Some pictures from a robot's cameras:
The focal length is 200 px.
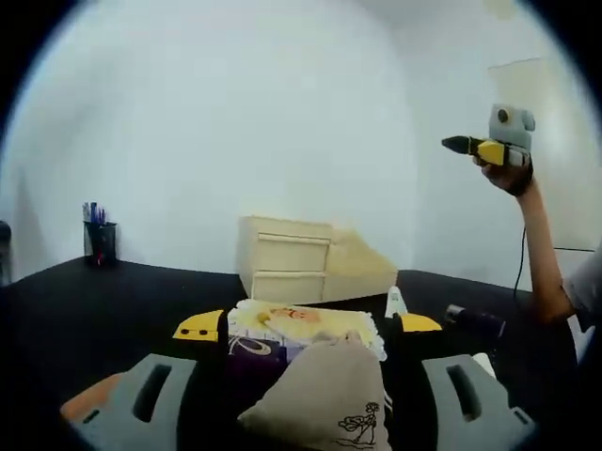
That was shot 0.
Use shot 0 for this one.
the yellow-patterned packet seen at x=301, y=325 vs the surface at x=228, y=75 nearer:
The yellow-patterned packet seen at x=301, y=325.
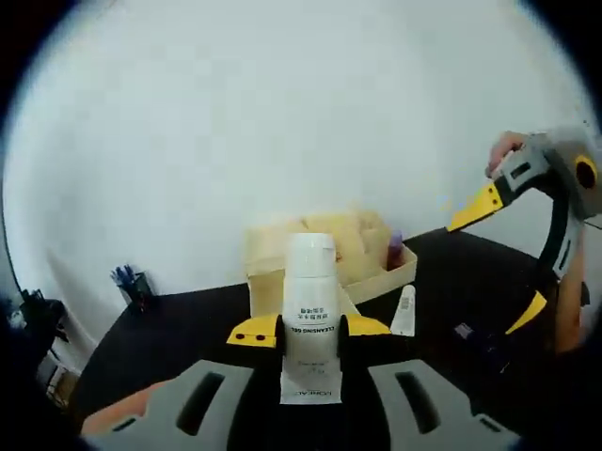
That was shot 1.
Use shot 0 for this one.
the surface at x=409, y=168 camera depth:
0.775 m.
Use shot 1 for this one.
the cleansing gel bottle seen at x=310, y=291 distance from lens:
0.098 m.
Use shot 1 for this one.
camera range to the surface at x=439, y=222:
0.653 m.
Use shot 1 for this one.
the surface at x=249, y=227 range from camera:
0.496 m.
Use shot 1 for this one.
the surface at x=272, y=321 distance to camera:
0.093 m.
